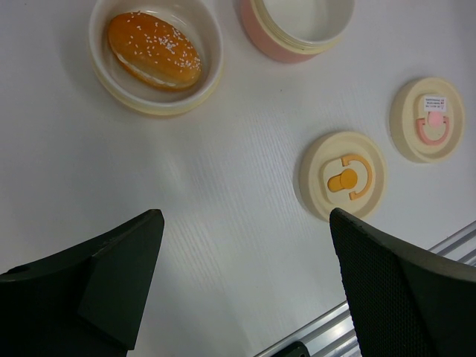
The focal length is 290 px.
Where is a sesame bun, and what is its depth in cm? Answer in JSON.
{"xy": [149, 47], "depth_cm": 23.3}
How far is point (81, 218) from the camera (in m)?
0.277
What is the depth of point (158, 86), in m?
0.262
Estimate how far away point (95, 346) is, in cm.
8.7
